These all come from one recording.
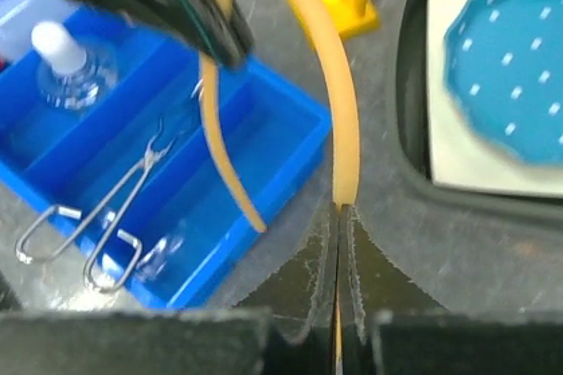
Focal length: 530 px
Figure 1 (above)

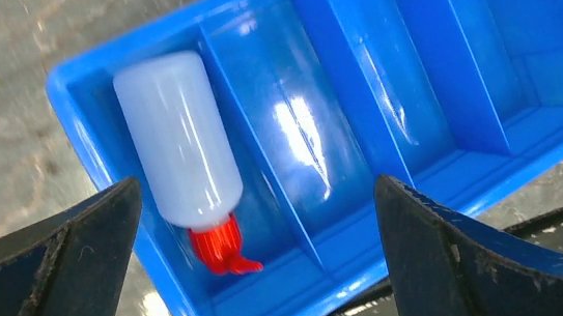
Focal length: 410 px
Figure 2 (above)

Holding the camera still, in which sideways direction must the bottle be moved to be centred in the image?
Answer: right
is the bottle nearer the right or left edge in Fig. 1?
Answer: left
